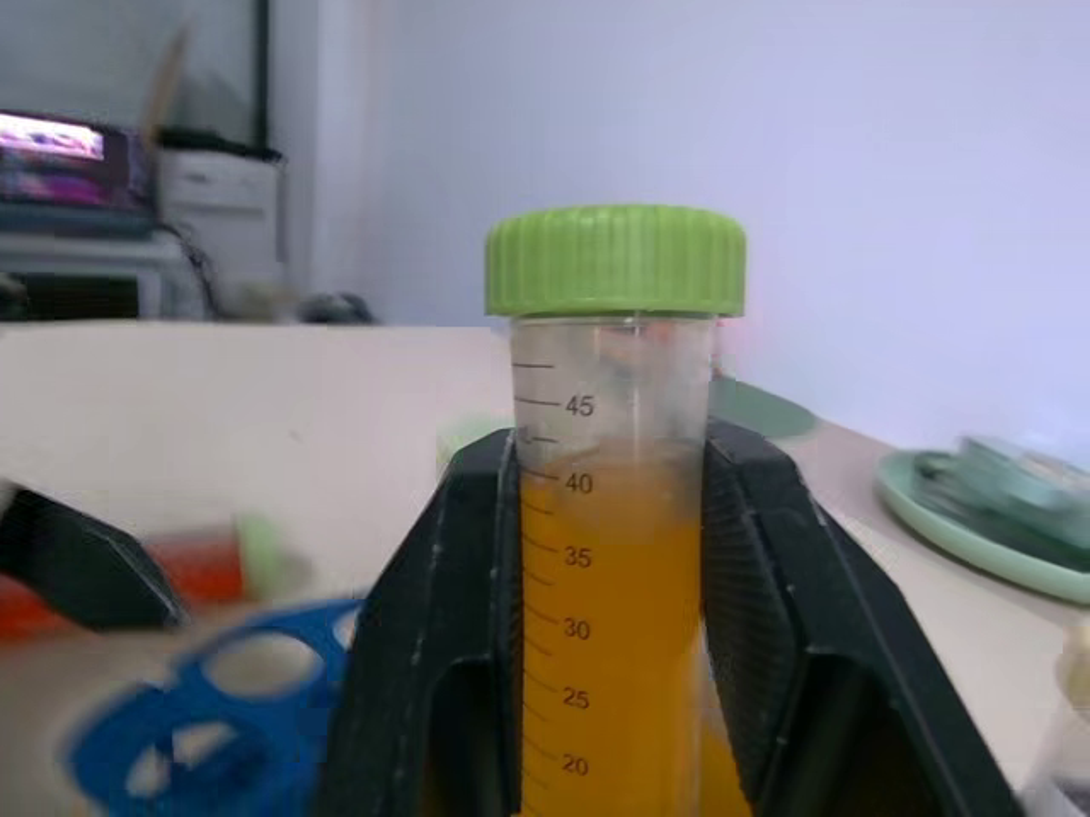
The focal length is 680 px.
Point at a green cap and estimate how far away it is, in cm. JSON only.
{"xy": [631, 256], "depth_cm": 7.3}
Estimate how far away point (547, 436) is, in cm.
8.3
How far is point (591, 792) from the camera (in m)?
0.090
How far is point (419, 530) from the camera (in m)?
0.071
